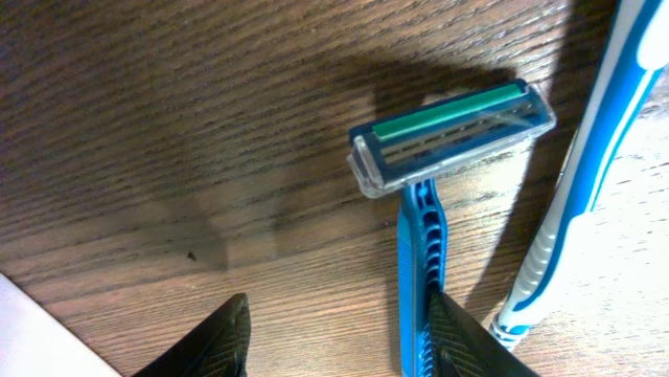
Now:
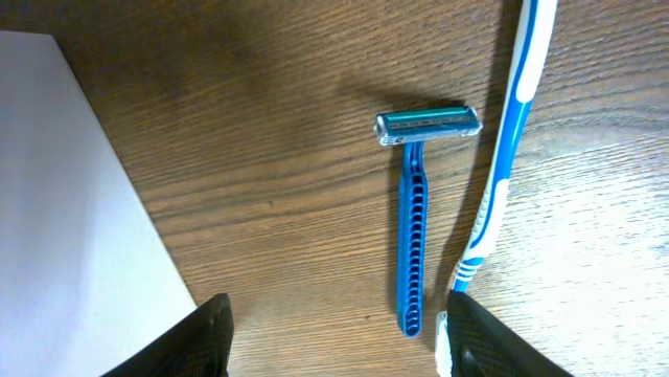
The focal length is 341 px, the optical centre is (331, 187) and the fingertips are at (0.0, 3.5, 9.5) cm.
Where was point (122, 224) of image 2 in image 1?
out of view
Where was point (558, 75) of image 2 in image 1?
out of view
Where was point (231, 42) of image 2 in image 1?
out of view
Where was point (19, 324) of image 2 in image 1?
out of view
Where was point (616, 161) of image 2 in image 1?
out of view
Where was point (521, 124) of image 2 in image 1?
[637, 109]
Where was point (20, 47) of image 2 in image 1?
out of view
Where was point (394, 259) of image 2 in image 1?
[394, 316]
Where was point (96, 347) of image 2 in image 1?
out of view
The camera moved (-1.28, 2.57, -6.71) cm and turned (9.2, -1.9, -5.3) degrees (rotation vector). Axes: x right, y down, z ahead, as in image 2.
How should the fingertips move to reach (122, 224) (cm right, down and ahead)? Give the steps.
Match in image 1: out of view, so can't triangulate
Depth by eye ≈ 16.5 cm
Right of the camera = (x − centre x) × depth ÷ focal length = (122 − 331) × 16.5 ÷ 341 = -10.1 cm
Down from the camera = (y − centre y) × depth ÷ focal length = (224 − 187) × 16.5 ÷ 341 = 1.8 cm
From the fingertips = (right, down, depth) − fingertips = (-10.1, 1.8, 16.5) − (0.0, 3.5, 9.5) = (-10.1, -1.7, 7.0) cm
Between the fingers? no
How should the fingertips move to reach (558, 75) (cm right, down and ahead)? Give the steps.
Match in image 1: out of view, so can't triangulate
Depth by eye ≈ 13.1 cm
Right of the camera ≈ 8.9 cm
Down from the camera ≈ -4.3 cm
From the fingertips = (right, down, depth) − fingertips = (8.9, -4.3, 13.1) − (0.0, 3.5, 9.5) = (8.9, -7.8, 3.6) cm
Between the fingers? no
